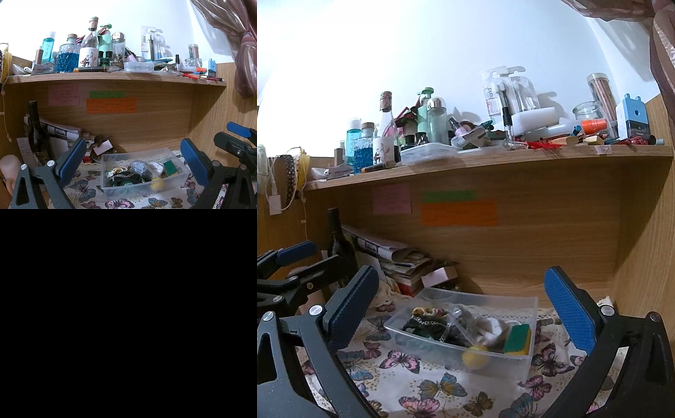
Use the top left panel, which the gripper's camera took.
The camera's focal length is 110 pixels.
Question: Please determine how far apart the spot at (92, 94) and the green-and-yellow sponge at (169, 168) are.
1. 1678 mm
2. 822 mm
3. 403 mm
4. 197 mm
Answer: 3

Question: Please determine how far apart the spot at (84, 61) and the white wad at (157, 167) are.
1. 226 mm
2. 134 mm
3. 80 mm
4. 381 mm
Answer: 4

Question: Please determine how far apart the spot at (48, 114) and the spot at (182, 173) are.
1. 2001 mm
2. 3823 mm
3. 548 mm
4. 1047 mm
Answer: 3

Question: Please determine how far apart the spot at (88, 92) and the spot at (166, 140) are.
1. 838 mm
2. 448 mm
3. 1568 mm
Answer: 2

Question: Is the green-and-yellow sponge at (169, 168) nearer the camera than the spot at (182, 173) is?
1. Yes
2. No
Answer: 2

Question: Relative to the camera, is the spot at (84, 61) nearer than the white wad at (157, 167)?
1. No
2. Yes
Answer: 2

